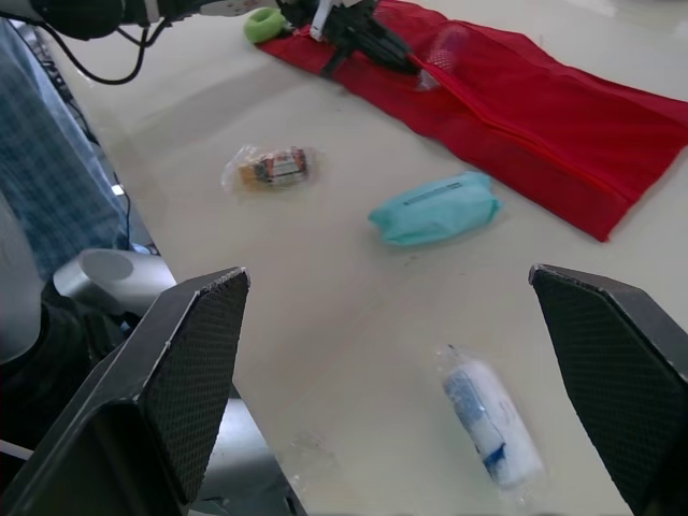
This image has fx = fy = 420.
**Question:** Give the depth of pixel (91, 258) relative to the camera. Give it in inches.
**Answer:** 20.5

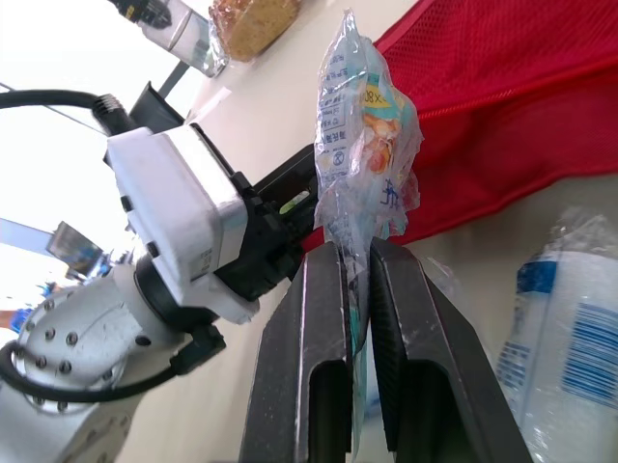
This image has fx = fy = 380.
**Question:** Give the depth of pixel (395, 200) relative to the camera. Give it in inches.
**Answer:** 4.1

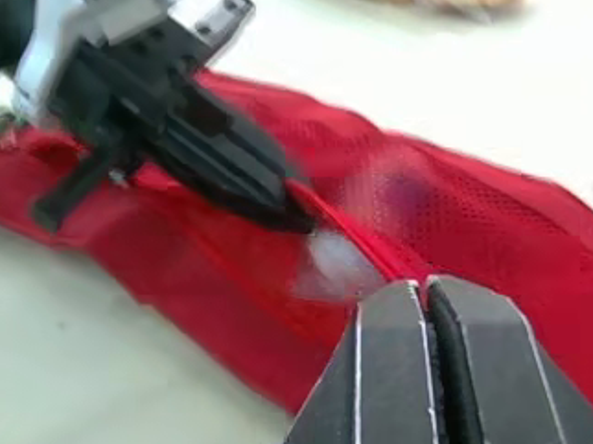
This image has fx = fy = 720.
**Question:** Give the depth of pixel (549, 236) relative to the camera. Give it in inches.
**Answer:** 11.7

